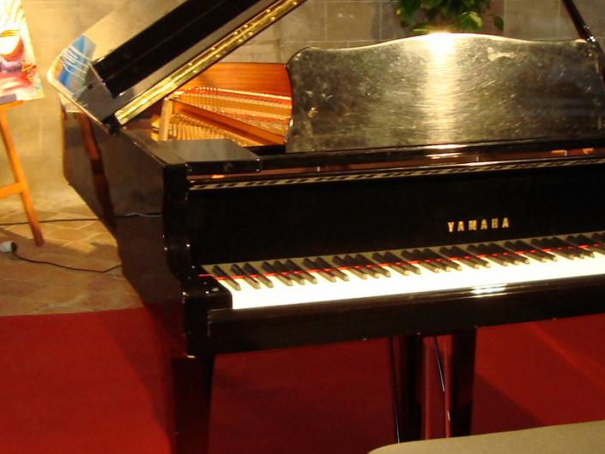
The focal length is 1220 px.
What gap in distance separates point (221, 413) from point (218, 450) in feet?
0.85

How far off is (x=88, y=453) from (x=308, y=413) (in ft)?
2.10

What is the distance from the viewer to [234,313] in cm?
238

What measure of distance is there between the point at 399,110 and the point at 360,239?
305 mm

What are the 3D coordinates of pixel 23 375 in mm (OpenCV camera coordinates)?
(-870, 464, 3888)

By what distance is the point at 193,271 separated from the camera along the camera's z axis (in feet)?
8.09

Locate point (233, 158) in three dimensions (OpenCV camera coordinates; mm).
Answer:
(-142, -142, 2520)

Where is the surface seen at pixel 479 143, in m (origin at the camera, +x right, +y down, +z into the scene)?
(0.39, -0.18, 2.66)

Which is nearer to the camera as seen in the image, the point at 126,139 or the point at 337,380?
the point at 126,139

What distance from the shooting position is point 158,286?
260cm

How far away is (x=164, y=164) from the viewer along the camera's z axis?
8.12 feet

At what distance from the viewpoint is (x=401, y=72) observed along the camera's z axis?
2718mm

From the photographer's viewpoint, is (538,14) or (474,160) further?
(538,14)

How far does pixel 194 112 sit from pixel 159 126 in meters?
0.12

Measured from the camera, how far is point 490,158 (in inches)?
105

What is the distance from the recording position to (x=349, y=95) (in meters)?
2.67

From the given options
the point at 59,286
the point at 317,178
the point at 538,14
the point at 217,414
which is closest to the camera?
the point at 317,178

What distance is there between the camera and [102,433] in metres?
3.46

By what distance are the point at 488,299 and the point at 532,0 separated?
155 inches

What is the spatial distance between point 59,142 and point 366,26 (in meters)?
1.58

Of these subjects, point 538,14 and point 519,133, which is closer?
point 519,133

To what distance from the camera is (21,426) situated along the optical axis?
3519mm

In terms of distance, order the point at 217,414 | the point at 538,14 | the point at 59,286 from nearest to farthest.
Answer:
1. the point at 217,414
2. the point at 59,286
3. the point at 538,14
